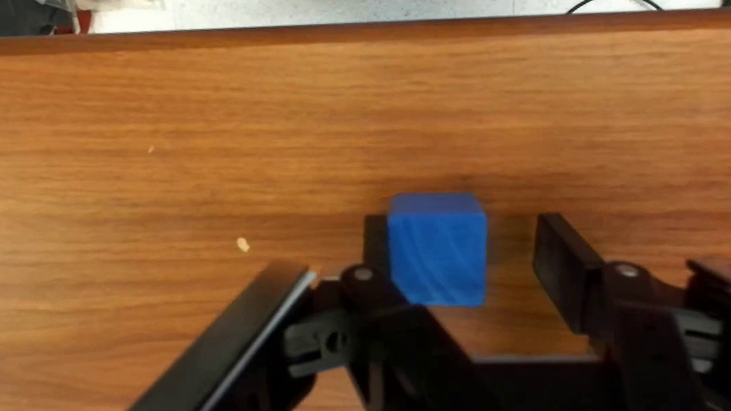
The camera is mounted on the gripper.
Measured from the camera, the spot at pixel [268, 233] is 191 mm away.
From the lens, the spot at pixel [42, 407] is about 221 mm away.
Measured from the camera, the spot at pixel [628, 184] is 172 mm away.
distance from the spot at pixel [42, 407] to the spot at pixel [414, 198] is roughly 183 mm
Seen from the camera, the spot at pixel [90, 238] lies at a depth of 200 mm.
